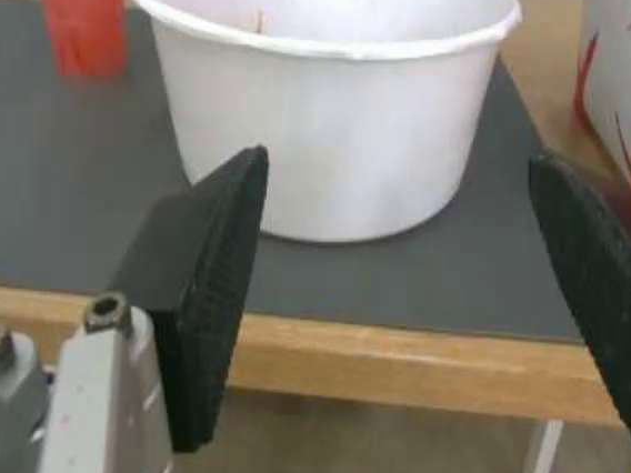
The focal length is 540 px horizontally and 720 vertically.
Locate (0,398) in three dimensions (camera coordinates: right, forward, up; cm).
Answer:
(-4.3, 7.8, -1.6)

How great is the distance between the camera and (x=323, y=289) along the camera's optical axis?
0.917ft

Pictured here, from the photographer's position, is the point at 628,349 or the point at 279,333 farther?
the point at 279,333

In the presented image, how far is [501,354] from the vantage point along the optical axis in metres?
0.26

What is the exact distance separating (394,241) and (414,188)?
2.9 centimetres

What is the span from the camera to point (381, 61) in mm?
234

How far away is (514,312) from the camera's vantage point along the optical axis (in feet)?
0.90

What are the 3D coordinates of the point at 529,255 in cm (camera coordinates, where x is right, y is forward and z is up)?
(12.5, 30.6, -0.8)

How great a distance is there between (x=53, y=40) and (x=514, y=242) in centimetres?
37.9

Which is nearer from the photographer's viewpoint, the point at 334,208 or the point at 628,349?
the point at 628,349

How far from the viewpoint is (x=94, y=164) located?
0.36 meters

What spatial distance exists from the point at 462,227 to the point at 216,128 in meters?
0.15

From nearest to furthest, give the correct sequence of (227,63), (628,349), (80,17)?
1. (628,349)
2. (227,63)
3. (80,17)

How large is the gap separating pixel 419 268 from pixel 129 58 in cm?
32.5

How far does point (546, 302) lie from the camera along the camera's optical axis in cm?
28.0

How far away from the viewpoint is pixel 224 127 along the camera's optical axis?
0.907ft

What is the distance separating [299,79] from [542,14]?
1.862ft

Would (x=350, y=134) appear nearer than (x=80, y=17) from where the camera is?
Yes

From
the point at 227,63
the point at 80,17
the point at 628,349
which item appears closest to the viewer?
the point at 628,349

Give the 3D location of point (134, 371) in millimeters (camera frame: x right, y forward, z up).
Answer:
(-25, 79, -14)

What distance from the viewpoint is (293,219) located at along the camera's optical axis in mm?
294

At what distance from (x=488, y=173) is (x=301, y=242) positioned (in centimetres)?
14.8

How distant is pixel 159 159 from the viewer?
0.36m
